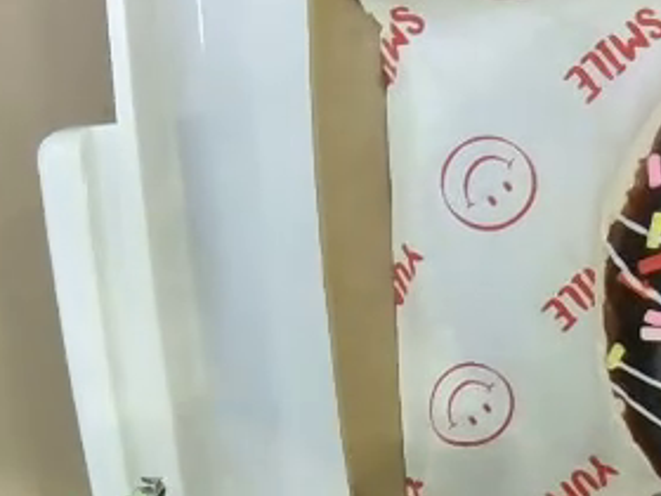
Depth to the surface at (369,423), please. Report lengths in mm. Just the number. 156
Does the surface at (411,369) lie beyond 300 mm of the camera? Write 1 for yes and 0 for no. 0
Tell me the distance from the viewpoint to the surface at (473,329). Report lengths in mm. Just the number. 164
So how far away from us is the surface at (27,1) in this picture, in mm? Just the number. 171
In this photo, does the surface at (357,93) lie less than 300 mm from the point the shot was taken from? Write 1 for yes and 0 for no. 1
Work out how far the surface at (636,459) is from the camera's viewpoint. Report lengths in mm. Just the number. 163
